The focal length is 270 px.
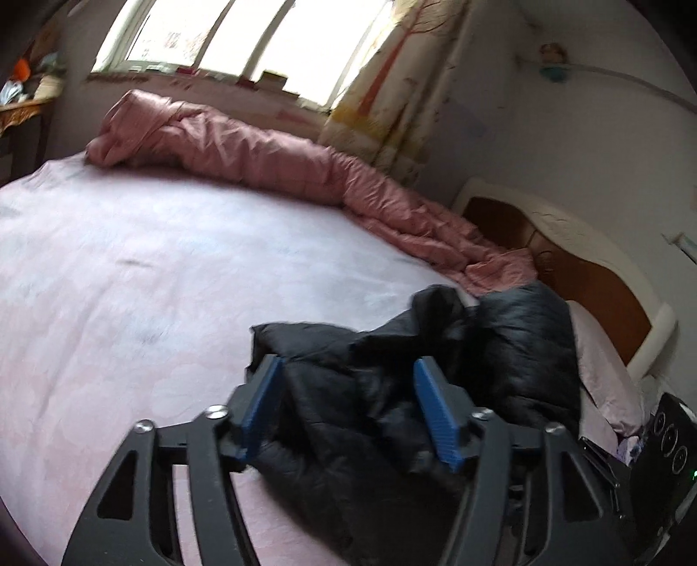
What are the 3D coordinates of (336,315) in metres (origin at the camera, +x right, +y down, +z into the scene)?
(-0.014, 0.035, 0.389)

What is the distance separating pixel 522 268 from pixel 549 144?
36.25 inches

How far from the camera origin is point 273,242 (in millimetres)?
510

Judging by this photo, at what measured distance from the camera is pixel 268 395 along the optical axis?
0.088m

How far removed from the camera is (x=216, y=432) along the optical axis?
0.210 feet

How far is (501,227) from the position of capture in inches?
50.53

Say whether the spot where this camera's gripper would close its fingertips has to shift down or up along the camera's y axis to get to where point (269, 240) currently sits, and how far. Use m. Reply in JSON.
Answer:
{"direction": "up", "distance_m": 0.137}

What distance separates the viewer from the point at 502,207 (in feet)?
4.215

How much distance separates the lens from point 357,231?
33.38 inches

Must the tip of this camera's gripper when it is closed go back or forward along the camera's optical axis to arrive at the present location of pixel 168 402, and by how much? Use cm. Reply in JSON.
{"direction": "forward", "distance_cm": 3.3}

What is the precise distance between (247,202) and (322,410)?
2.175 feet

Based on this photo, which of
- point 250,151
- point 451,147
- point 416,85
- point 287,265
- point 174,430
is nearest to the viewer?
point 174,430

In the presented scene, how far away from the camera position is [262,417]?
79 millimetres

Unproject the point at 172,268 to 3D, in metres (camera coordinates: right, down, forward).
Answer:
(-0.231, -0.031, 0.300)

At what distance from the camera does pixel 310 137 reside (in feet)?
3.457

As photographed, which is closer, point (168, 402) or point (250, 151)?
point (168, 402)

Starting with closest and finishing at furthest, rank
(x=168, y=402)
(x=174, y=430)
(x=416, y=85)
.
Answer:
1. (x=174, y=430)
2. (x=168, y=402)
3. (x=416, y=85)

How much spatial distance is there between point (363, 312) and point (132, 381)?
33.9cm

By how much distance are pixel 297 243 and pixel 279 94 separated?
836 millimetres

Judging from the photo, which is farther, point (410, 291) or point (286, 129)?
point (286, 129)

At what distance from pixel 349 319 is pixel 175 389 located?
10.36 inches

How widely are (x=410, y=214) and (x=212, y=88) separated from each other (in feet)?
3.177

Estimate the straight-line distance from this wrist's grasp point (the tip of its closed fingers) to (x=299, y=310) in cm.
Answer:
23.7

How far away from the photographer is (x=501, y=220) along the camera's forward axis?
1.287 meters

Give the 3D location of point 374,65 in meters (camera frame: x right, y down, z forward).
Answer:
(0.120, -0.975, 0.849)

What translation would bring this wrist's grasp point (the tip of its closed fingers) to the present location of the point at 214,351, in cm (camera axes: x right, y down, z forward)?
(-12.7, 2.3, 10.1)

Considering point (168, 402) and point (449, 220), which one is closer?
point (168, 402)
